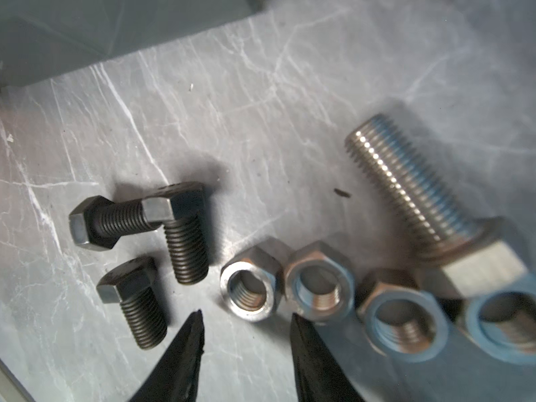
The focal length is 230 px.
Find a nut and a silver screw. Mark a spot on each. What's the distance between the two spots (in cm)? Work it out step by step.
Nut: pixel (252, 303), depth ~ 9.4 cm
Silver screw: pixel (442, 228), depth ~ 6.0 cm
Gap across the image ~ 6.1 cm
Depth gap = 9.4 - 6.0 = 3.4 cm
Straight-line distance = sqrt(gap across the image**2 + depth gap**2) = sqrt(6.1**2 + 3.4**2) = 7.0 cm
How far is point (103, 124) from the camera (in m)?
0.125
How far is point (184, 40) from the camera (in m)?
0.100
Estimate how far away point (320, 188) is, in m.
0.087
